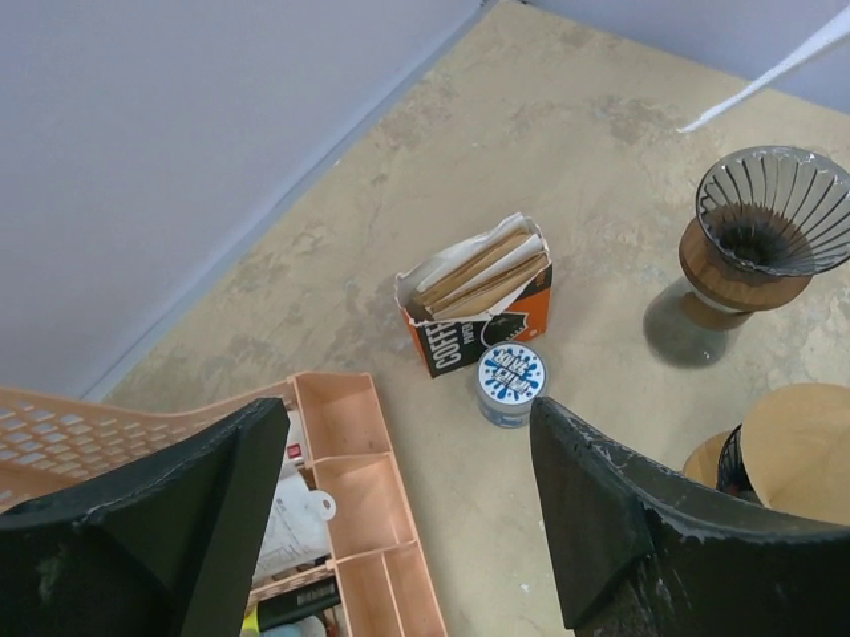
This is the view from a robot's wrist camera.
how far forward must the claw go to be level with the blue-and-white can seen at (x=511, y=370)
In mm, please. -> 202 mm
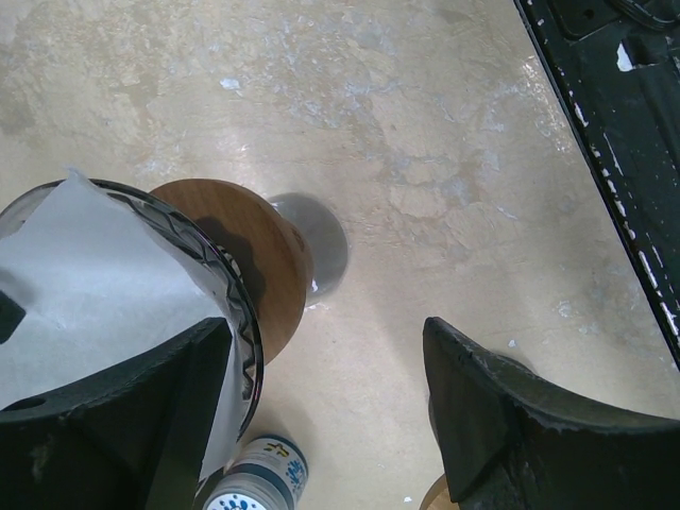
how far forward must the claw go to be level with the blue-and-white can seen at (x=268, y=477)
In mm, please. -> 8 mm
